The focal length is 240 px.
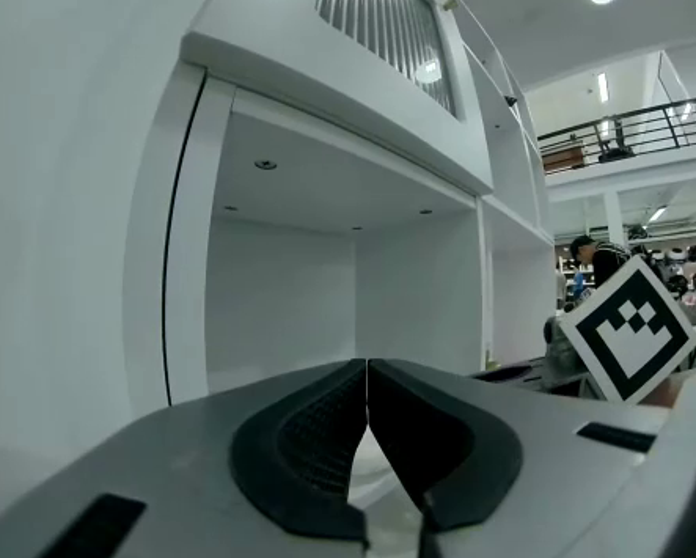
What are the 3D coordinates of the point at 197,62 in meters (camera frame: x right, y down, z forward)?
(-0.070, -0.093, 0.070)

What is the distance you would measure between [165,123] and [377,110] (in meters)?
0.112

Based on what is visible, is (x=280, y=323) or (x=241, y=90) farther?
(x=280, y=323)

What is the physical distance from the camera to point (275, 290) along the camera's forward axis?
0.339 meters

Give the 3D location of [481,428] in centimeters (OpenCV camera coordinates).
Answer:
(3.5, 4.2, 5.5)

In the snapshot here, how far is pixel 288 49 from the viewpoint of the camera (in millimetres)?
83

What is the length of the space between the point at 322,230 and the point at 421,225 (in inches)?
6.15

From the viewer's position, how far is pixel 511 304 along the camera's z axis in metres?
0.802

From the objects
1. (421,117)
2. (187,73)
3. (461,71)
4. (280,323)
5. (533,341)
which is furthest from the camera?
(533,341)

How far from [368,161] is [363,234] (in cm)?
25.4

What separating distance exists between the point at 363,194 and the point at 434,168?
66mm

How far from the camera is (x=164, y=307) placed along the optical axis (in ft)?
0.256

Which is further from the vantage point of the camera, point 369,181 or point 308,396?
point 369,181

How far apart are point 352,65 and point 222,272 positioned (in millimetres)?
276

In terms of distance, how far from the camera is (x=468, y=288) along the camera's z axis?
25.1 centimetres

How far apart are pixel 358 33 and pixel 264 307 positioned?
328 mm

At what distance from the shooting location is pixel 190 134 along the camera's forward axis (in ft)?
0.255

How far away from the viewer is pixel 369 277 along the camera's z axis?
38.6cm

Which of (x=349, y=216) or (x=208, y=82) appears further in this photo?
(x=349, y=216)

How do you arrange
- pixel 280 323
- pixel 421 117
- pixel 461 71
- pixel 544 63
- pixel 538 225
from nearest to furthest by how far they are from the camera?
pixel 421 117 → pixel 461 71 → pixel 280 323 → pixel 538 225 → pixel 544 63

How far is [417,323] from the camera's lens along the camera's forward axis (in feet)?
1.016

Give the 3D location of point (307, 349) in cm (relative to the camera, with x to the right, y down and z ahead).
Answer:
(-6.4, 11.2, 37.1)

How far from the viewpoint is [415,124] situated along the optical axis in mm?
142
